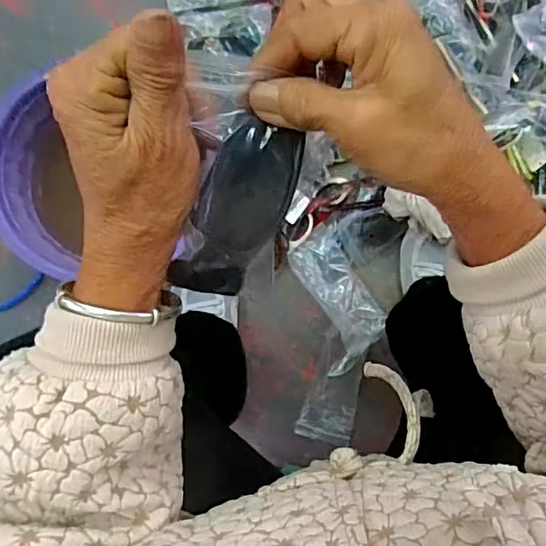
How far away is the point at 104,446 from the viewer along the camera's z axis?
25.1cm

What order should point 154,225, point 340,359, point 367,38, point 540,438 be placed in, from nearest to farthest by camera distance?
point 367,38, point 154,225, point 540,438, point 340,359

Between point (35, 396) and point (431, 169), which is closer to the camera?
point (431, 169)

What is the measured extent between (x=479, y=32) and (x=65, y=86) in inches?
28.51

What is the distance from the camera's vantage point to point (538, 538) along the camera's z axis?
14.5cm

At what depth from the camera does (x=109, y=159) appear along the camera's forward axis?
0.720 feet

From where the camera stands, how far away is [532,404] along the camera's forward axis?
0.25 metres

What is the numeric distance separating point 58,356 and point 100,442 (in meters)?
0.05

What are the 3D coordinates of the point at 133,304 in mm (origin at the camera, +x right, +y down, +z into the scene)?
(-66, 16, 261)

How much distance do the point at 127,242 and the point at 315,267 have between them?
19.90 inches

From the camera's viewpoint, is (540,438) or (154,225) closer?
(154,225)

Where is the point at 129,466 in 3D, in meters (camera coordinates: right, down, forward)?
(-0.075, 0.104, 0.281)

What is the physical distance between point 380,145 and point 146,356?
6.09 inches

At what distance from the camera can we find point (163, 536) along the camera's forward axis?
9.72 inches

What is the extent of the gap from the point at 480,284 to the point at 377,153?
0.09 meters

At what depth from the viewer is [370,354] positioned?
0.74 meters

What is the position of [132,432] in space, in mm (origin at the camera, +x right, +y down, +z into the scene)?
(-68, 79, 259)

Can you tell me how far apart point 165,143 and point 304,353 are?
580 millimetres

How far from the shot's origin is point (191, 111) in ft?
0.78

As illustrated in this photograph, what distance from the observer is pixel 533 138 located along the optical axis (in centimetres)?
71.1

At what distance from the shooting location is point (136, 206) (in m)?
0.23

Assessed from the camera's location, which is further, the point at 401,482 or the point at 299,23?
the point at 401,482

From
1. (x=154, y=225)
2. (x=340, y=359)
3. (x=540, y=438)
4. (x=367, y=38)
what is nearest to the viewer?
(x=367, y=38)
